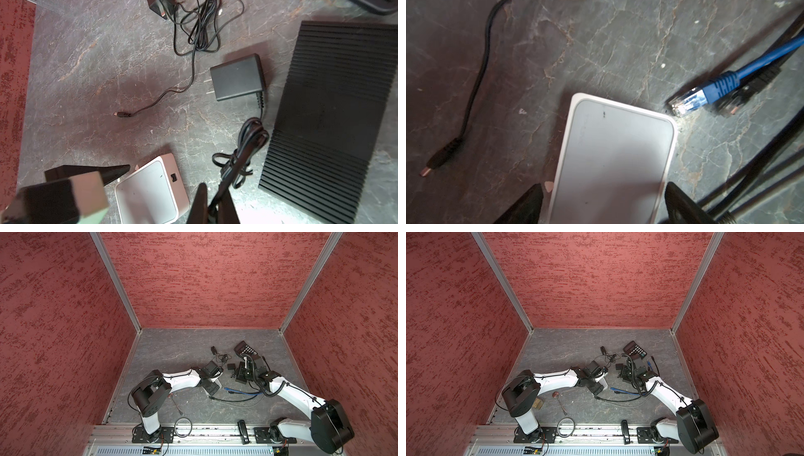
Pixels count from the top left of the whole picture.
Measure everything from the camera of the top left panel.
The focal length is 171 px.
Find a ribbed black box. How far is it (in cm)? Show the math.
Pixel: (338, 118)
Edge pixels: (302, 211), (355, 23)
Span in the image = sqrt((355 - 302)^2 + (211 - 23)^2) = 195 px
True span: about 13.8 cm
Distance = focal length * true span / span in the image = 171 * 13.8 / 195 = 12.1 cm
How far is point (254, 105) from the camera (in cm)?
18.3
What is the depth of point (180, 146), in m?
0.226
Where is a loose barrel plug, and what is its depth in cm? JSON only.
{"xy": [121, 115], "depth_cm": 28.0}
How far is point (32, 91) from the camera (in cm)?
50.0
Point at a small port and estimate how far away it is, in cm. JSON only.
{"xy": [174, 177], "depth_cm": 21.3}
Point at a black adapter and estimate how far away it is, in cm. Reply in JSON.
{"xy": [237, 80], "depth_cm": 17.3}
